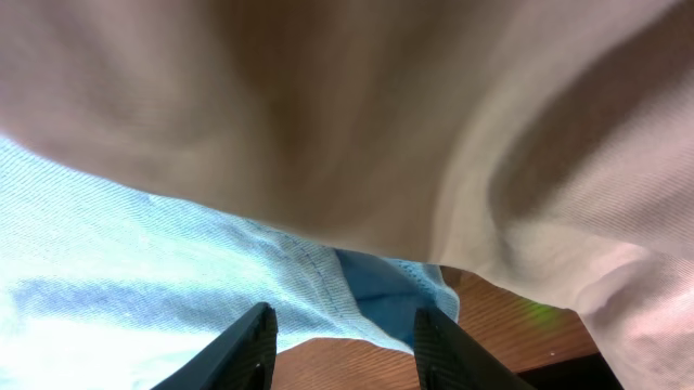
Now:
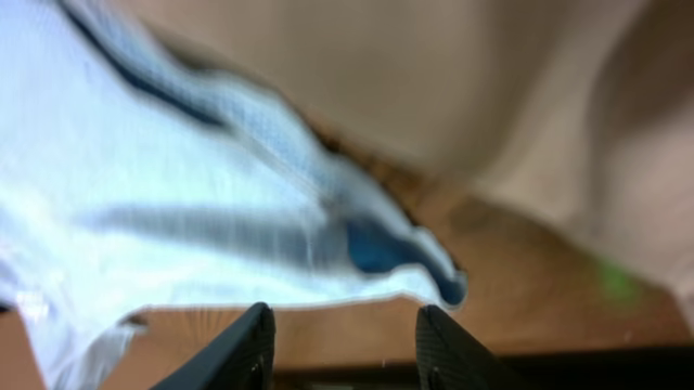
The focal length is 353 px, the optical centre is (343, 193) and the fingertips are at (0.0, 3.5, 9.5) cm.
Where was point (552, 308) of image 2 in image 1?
[491, 339]
